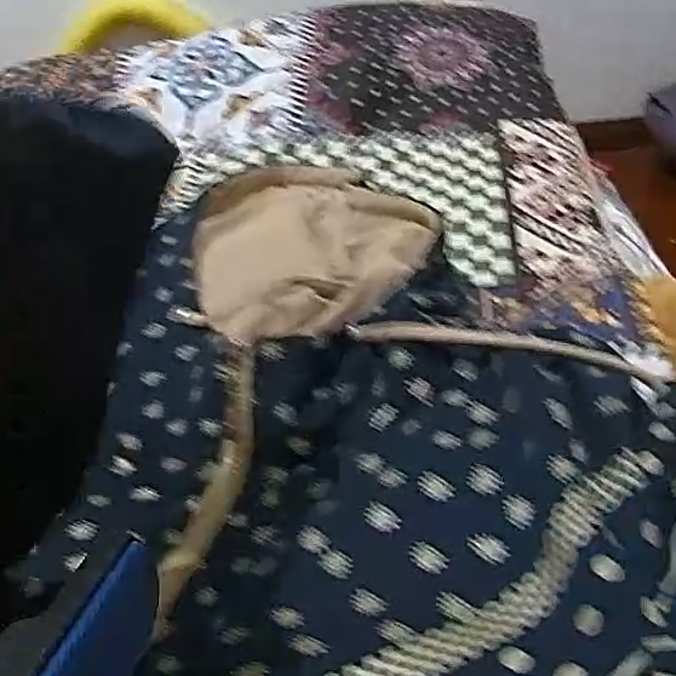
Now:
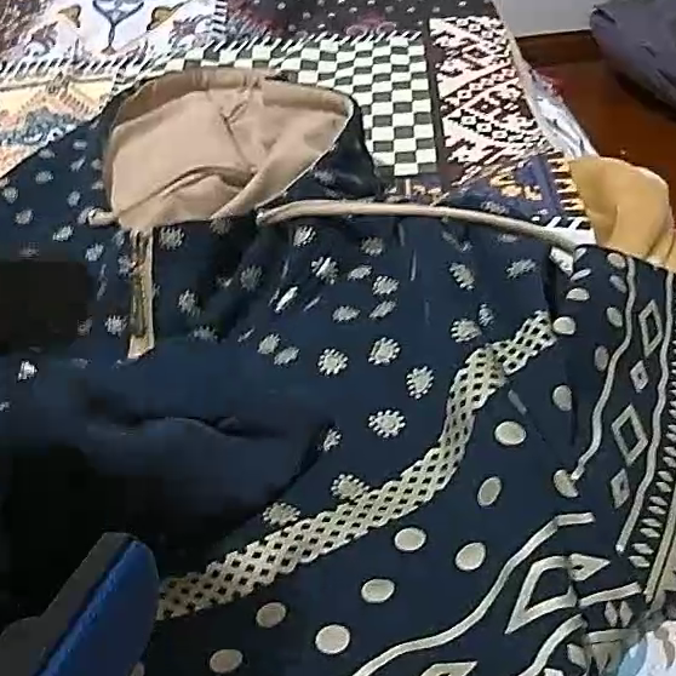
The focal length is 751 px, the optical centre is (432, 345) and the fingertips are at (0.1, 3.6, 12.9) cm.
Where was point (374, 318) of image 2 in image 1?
[475, 446]
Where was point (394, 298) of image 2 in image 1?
[492, 428]
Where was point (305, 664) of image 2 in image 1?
out of view
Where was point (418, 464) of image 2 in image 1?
[521, 591]
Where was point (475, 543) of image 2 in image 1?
[573, 664]
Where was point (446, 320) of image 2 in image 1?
[542, 454]
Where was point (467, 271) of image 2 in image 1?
[561, 408]
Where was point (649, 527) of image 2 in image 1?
out of view
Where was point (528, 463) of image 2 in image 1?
[620, 592]
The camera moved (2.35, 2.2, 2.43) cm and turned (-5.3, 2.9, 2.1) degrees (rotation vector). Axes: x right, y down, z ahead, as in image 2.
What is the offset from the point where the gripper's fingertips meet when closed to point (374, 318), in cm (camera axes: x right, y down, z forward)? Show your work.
In image 1: (475, 446)
Lens distortion: small
With the camera's turn undone = (475, 446) rotated by (5.3, -2.9, -2.1) degrees = (439, 375)
Parallax in x = 439 − 374 = 65 px
Pixels from centre = 439 − 432 = 7 px
Depth = (focal length × move right − pixels from centre × move ahead) / parallax = (751 × 2.35 − 7 × 2.43) / 65 = (1764.85 − 17.01) / 65 = 1747.84 / 65 = 26.9 cm
Right of the camera = (x − centre x) × depth / focal length = (374 − 432) × 26.9 / 751 = -2.1 cm
Down from the camera = (y − centre y) × depth / focal length = (318 − 345) × 26.9 / 751 = -1.0 cm
Offset = (right, down, depth) − fingertips = (-2.1, -1.0, 26.9) − (0.1, 3.6, 12.9) = (-2.2, -4.6, 14.0) cm
Would closing now pinch that exact spot? no
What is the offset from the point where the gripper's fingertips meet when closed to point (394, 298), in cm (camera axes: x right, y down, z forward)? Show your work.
In image 1: (492, 428)
Lens distortion: small
With the camera's turn undone = (492, 428) rotated by (5.3, -2.9, -2.1) degrees = (455, 357)
Parallax in x = 455 − 394 = 61 px
Pixels from centre = 455 − 432 = 23 px
Depth = (focal length × move right − pixels from centre × move ahead) / parallax = (751 × 2.35 − 23 × 2.43) / 61 = (1764.85 − 55.89) / 61 = 1708.96 / 61 = 28.0 cm
Right of the camera = (x − centre x) × depth / focal length = (394 − 432) × 28.0 / 751 = -1.4 cm
Down from the camera = (y − centre y) × depth / focal length = (298 − 345) × 28.0 / 751 = -1.8 cm
Offset = (right, down, depth) − fingertips = (-1.4, -1.8, 28.0) − (0.1, 3.6, 12.9) = (-1.5, -5.4, 15.1) cm
Would closing now pinch that exact spot? no
